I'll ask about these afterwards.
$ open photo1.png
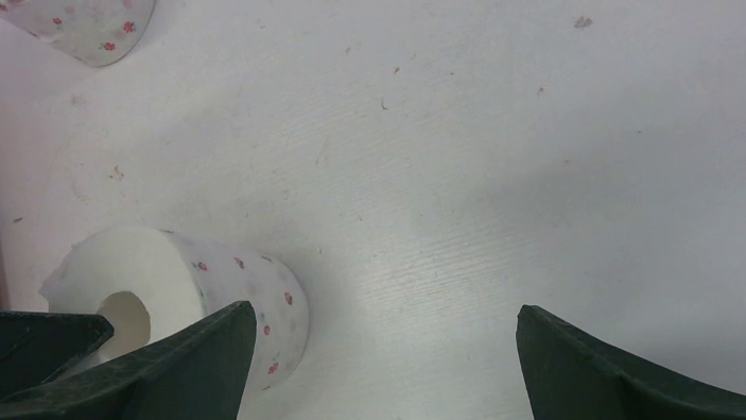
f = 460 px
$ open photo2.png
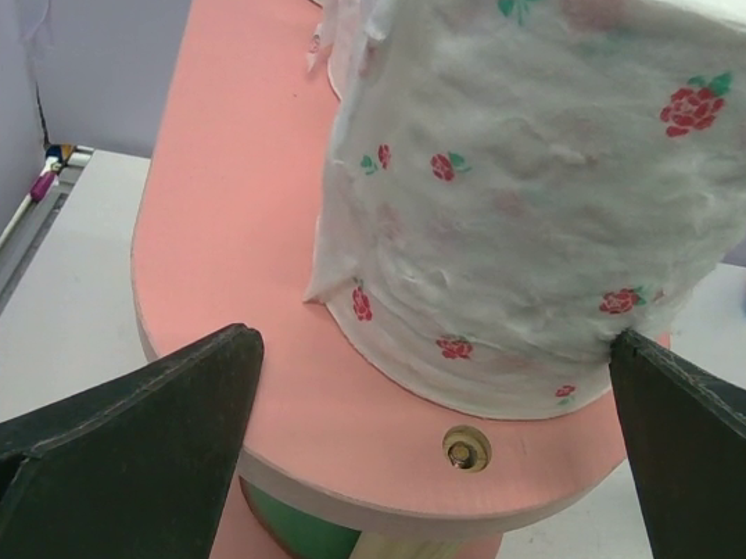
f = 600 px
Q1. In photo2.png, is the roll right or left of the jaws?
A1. right

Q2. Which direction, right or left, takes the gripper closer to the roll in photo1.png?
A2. left

